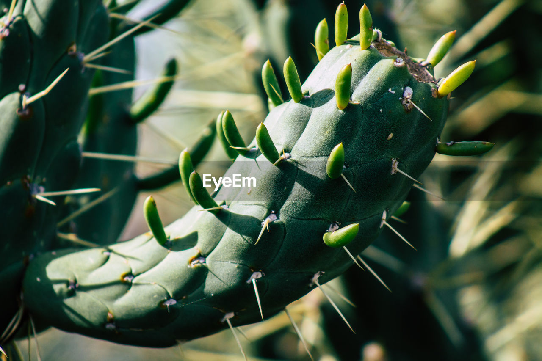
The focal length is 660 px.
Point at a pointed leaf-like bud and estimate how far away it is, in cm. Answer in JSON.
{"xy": [463, 148], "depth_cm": 15.4}
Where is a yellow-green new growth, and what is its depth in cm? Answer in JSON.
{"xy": [186, 171], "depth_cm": 16.2}
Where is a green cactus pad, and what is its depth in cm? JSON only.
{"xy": [277, 202], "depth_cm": 15.6}
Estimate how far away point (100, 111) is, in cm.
23.3
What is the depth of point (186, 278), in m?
0.162
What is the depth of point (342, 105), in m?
0.149
